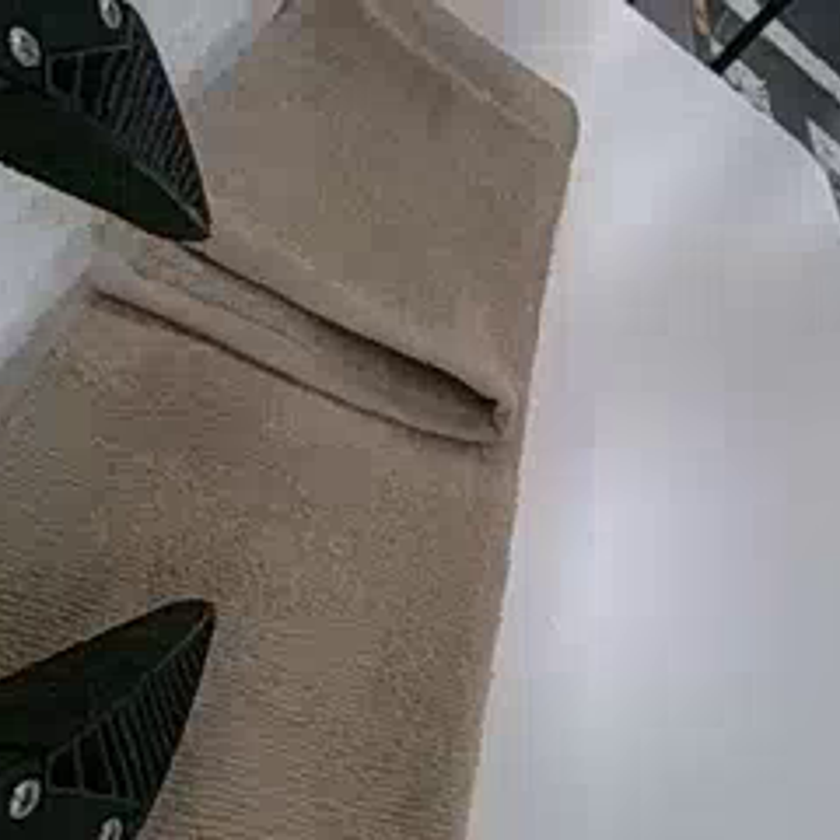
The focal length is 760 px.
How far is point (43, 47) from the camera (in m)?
0.124
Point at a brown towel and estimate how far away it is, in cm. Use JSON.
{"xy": [236, 446], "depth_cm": 23.7}
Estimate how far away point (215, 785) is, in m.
0.186
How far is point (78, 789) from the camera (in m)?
0.132
